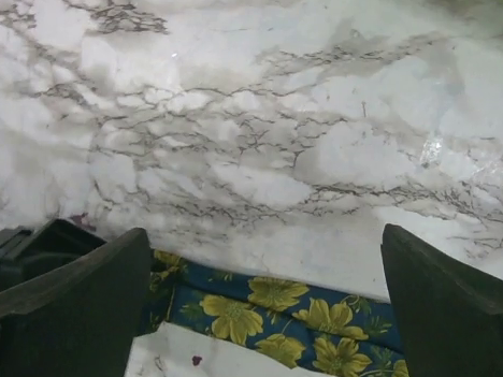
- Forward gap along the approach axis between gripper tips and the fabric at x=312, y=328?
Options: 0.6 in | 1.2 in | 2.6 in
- 1.2 in
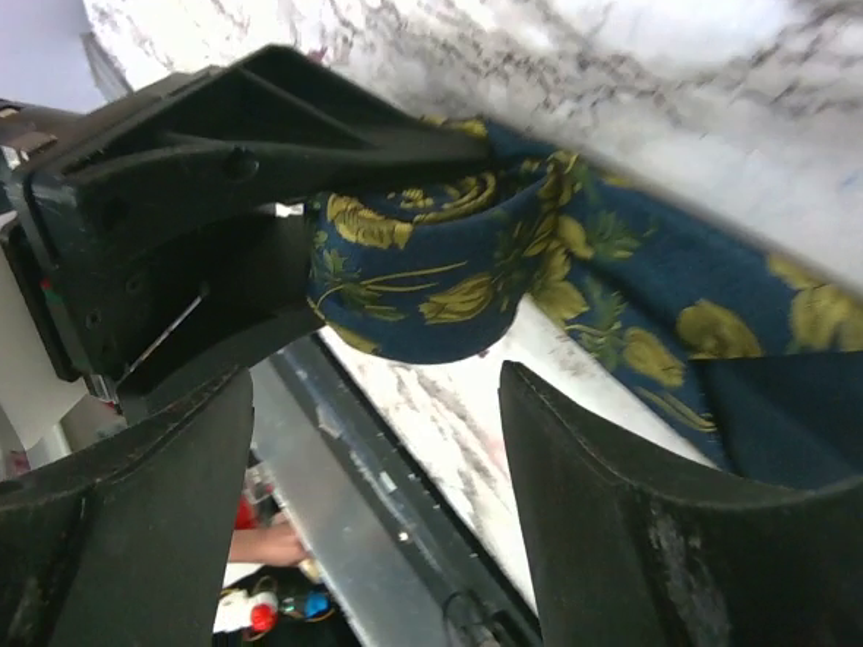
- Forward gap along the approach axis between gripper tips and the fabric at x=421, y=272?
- 0.7 in
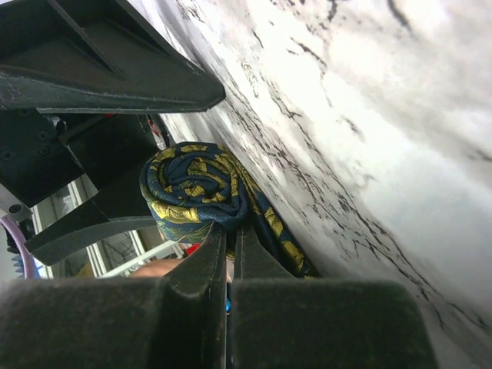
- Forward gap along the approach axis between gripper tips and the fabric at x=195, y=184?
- 0.3 in
